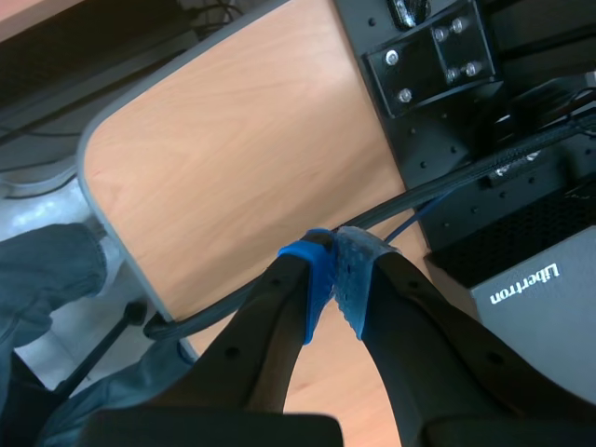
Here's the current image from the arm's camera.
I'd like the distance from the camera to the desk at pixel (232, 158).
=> 11.6 inches.
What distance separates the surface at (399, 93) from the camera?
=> 11.3 inches.
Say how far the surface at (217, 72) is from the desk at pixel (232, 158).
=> 2.6 inches.
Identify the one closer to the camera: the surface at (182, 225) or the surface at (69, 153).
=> The surface at (182, 225).
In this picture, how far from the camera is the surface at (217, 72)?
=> 10.9 inches.
